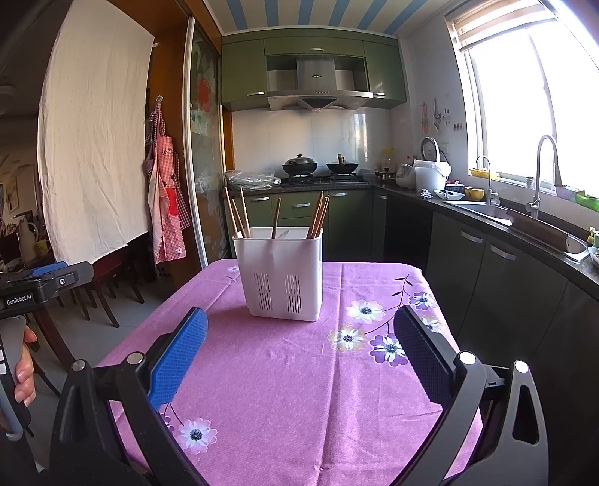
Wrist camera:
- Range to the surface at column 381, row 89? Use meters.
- It's roughly 1.69 m from the lens.
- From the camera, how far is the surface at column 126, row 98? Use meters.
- Depth: 0.83 m.
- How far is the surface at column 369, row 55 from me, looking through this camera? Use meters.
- Somewhere near 1.55 m.
